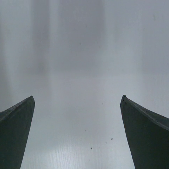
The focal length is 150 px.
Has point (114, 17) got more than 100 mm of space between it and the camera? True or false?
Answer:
true
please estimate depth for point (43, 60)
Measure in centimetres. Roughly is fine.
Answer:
20 cm
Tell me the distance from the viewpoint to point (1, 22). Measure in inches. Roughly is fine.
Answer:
8 in
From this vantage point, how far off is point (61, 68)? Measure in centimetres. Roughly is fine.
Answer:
20 cm
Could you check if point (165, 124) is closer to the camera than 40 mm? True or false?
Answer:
false
